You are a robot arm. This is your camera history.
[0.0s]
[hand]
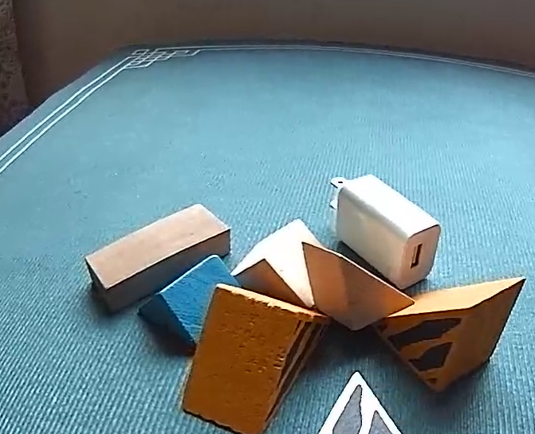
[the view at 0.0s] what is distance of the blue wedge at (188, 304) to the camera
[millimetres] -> 174
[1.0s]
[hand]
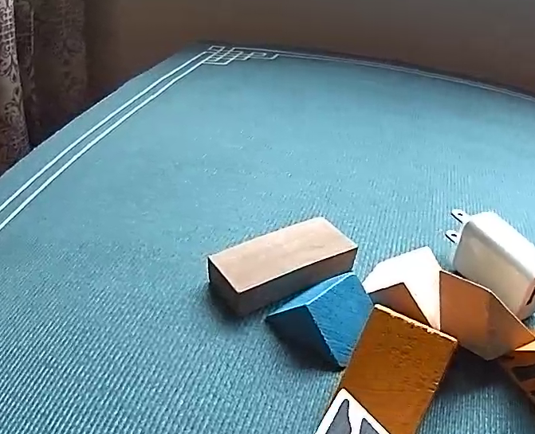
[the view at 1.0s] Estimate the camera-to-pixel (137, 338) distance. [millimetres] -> 183
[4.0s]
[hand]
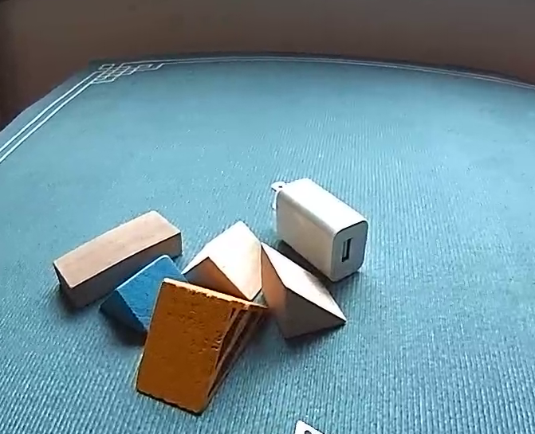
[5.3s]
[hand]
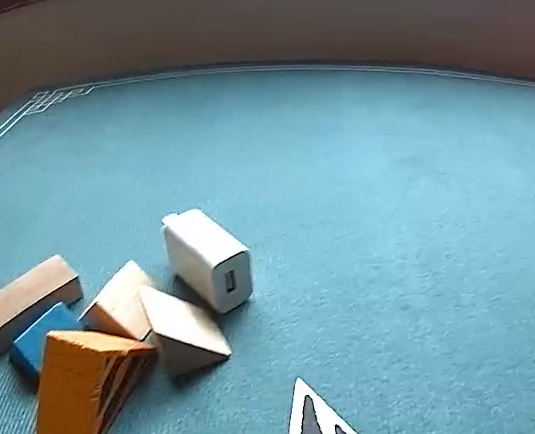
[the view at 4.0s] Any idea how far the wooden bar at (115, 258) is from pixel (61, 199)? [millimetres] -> 109
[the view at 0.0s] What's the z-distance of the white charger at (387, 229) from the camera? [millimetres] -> 187
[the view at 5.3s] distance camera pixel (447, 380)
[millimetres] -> 179
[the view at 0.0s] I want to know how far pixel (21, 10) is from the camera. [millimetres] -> 637
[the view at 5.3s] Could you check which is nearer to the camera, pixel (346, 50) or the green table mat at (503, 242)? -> green table mat at (503, 242)
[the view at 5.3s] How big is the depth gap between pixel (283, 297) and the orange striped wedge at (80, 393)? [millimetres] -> 63
